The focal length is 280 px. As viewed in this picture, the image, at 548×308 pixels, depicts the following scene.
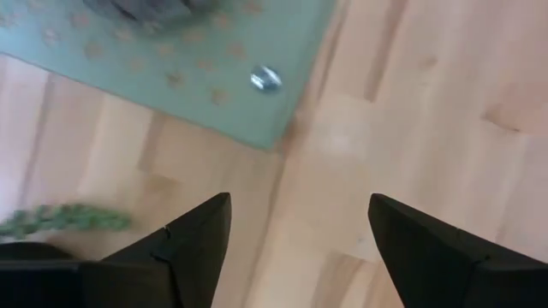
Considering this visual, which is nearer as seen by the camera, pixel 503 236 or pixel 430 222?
pixel 430 222

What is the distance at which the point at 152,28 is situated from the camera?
9.37 inches

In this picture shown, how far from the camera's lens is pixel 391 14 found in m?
0.233

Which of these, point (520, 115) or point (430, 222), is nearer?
point (430, 222)

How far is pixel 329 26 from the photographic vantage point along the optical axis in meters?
0.234

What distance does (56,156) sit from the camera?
238 mm

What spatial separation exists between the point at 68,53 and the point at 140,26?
6.8cm

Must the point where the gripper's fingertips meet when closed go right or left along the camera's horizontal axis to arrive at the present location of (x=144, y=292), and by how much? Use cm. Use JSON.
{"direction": "left", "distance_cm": 3.4}

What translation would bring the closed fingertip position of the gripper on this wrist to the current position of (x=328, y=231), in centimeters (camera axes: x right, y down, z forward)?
(3.5, 4.6, 13.1)

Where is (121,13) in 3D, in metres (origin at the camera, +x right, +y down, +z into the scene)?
(-0.133, -0.124, 0.235)

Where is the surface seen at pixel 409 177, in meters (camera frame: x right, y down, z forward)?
(0.115, 0.018, 0.238)

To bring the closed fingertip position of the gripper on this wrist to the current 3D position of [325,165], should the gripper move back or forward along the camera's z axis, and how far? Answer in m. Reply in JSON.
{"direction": "forward", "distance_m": 0.129}

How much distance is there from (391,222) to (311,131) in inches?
6.12

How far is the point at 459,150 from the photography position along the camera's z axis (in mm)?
236

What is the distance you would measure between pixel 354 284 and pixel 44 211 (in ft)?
0.916

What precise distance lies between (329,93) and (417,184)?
10.9 cm

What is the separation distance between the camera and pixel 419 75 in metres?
0.235

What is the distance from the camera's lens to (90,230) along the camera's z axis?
0.244 metres

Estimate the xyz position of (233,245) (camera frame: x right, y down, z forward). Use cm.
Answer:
(-3.8, 7.7, 24.3)

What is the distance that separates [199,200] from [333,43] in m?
0.178

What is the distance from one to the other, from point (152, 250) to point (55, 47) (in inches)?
10.61

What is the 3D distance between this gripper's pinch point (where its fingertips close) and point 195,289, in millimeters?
51

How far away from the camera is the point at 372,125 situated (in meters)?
0.237

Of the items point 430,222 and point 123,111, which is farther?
point 123,111

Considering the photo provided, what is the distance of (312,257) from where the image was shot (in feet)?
0.794
